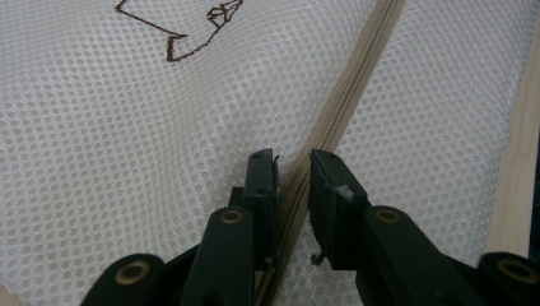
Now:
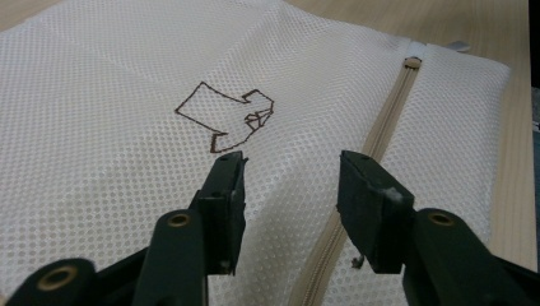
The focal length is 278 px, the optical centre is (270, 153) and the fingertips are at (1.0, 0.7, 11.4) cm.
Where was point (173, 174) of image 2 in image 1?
[123, 90]
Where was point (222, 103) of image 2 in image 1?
out of view
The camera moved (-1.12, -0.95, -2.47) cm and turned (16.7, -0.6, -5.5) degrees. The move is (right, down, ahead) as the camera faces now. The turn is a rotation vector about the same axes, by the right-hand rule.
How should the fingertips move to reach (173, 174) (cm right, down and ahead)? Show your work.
In image 1: (123, 90)
Lens distortion: small
Corrected for the turn = (123, 90) rotated by (-16.7, 0.6, 5.5) degrees = (134, 159)
Disparity in x = 134 - 173 = -39 px
Pixels from centre = 134 - 270 = -136 px
Depth = (focal length * move right - pixels from centre * move ahead) / disparity = (278 * (-1.12) - (-136) * (-2.47)) / (-39) = (-311.36 - 335.92) / (-39) = -647.28 / (-39) = 16.6 cm
Right of the camera = (x - centre x) * depth / focal length = (173 - 270) * 16.6 / 278 = -5.8 cm
Down from the camera = (y - centre y) * depth / focal length = (174 - 153) * 16.6 / 278 = 1.3 cm
Offset = (right, down, depth) - fingertips = (-5.8, 1.3, 16.6) - (1.0, 0.7, 11.4) = (-6.8, 0.6, 5.2) cm
Is that point where the fingertips would close? no
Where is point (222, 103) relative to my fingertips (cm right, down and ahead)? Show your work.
In image 1: out of view, so can't triangulate
Estimated depth ≈ 20.2 cm
Right of the camera = (x - centre x) * depth / focal length = (222 - 270) * 20.2 / 278 = -3.5 cm
Down from the camera = (y - centre y) * depth / focal length = (103 - 153) * 20.2 / 278 = -3.6 cm
Offset = (right, down, depth) - fingertips = (-3.5, -3.6, 20.2) - (1.0, 0.7, 11.4) = (-4.5, -4.3, 8.8) cm
Is that point where the fingertips would close? no
